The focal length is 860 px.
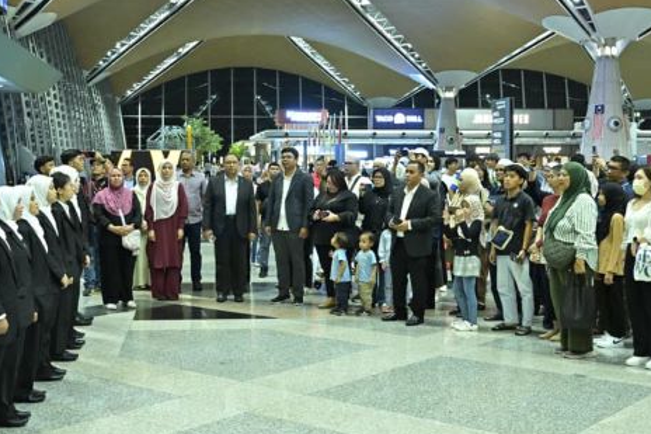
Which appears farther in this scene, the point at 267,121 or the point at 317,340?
the point at 267,121

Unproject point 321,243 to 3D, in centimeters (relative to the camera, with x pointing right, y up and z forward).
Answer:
(-6, -31, 1028)

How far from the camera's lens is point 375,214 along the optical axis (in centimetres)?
994

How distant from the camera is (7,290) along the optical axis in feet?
15.1

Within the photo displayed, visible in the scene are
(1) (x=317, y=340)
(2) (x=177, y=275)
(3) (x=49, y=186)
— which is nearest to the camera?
(3) (x=49, y=186)

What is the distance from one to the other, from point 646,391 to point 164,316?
5211mm

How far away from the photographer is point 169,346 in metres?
7.96

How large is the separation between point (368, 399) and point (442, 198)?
482cm

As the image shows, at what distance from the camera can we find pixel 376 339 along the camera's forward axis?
27.8 ft

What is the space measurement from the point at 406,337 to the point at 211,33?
3222cm

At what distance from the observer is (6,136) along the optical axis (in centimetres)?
2353

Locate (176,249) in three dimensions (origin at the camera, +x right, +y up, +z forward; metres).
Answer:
(-1.92, -0.41, 10.97)

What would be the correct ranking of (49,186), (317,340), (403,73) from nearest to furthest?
(49,186) < (317,340) < (403,73)

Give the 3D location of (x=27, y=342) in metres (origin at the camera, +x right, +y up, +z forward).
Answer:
(-2.00, -0.83, 5.68)

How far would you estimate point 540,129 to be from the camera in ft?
123

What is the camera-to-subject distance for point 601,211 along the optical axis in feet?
26.4

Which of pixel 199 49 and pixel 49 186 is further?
pixel 199 49

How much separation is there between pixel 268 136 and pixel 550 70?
85.8 feet

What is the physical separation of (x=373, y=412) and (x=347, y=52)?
43.6 meters

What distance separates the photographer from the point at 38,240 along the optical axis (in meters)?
5.64

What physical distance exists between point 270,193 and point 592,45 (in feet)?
73.7

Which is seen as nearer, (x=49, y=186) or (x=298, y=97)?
(x=49, y=186)

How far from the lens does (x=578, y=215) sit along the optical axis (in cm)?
761
